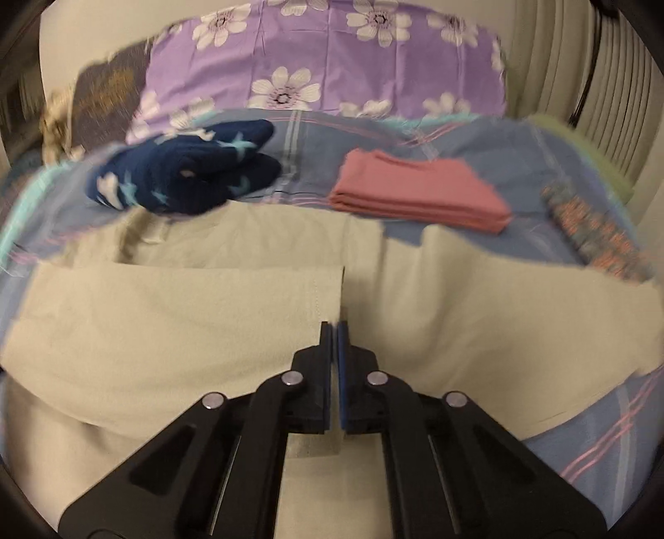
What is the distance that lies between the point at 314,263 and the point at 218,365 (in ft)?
0.333

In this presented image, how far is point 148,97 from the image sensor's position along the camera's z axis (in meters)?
0.618

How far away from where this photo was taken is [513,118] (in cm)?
80.4

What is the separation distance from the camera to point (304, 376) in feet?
0.268

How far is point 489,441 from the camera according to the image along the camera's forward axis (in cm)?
4.6

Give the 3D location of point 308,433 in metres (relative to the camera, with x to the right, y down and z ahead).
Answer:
(-0.007, 0.051, 0.064)

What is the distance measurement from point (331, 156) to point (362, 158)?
0.131 m

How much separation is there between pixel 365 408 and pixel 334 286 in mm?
79

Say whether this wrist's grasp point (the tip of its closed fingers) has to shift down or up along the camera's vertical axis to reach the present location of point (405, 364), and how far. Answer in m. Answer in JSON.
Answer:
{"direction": "down", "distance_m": 0.023}

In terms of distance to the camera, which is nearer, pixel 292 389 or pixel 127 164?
pixel 292 389

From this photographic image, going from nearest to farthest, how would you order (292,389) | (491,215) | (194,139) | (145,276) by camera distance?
(292,389), (145,276), (491,215), (194,139)

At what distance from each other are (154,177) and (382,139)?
0.465 m

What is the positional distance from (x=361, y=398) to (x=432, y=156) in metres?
0.530

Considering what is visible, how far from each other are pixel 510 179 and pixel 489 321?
0.405 meters

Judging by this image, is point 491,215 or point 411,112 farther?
point 411,112

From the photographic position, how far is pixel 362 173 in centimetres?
27.8

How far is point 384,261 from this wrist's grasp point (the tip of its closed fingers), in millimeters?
80

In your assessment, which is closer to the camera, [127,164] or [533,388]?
[533,388]

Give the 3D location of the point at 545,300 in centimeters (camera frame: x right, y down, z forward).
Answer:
(17.8, 3.2, 15.6)

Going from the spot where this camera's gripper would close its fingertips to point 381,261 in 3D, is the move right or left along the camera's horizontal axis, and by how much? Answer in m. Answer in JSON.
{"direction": "right", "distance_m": 0.035}

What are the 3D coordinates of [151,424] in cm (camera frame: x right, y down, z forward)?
(-10.3, 9.1, 9.3)

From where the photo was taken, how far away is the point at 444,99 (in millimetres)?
716

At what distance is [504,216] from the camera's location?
0.744 ft

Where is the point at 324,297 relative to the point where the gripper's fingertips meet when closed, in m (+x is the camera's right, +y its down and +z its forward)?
(-0.006, -0.018, 0.008)

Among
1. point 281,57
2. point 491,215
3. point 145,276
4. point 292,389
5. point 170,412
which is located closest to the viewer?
point 292,389

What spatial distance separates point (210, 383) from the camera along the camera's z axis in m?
0.111

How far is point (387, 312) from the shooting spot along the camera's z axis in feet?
0.528
